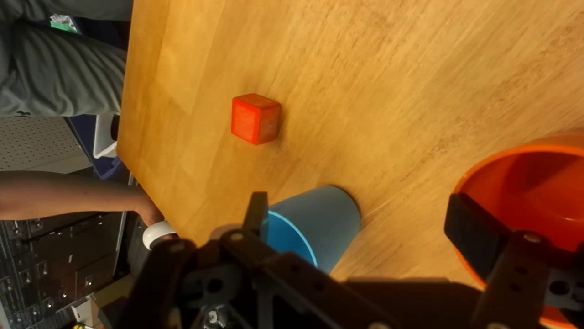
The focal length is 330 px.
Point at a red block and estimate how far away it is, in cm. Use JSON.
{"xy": [255, 119], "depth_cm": 30.0}
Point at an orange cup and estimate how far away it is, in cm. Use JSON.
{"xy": [543, 187], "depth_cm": 20.2}
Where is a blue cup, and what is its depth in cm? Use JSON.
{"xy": [326, 219], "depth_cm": 25.5}
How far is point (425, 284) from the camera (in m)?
0.095
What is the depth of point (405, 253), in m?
0.278
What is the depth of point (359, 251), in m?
0.308
